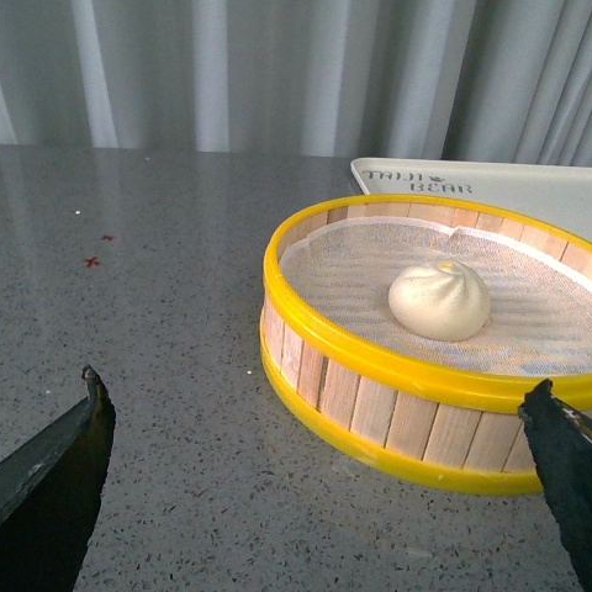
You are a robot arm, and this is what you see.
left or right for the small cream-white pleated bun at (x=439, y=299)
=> Right
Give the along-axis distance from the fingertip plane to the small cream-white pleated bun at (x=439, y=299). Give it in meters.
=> 0.164 meters
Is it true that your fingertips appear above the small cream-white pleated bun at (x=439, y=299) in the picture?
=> No
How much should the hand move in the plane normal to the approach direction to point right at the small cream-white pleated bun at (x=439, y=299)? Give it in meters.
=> 0.087 meters right / 0.068 meters down
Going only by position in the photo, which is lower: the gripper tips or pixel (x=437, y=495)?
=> Pixel (x=437, y=495)
